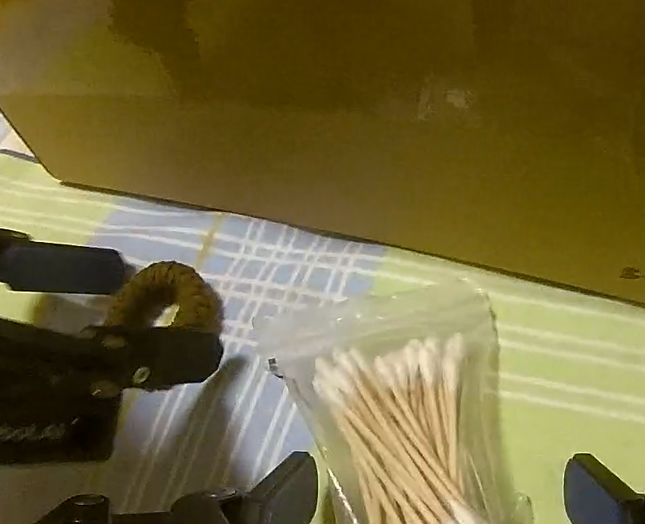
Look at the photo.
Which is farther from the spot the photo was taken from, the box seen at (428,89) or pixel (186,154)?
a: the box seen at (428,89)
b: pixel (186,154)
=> b
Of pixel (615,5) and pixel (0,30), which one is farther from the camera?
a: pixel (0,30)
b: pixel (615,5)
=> a
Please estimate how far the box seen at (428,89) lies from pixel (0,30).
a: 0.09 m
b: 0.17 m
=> b
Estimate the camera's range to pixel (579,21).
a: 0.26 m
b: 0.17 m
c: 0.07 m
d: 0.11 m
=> d
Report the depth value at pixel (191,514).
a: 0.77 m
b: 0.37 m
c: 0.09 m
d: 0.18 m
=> c
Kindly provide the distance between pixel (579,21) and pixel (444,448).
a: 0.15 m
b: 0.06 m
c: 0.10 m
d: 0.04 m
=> c
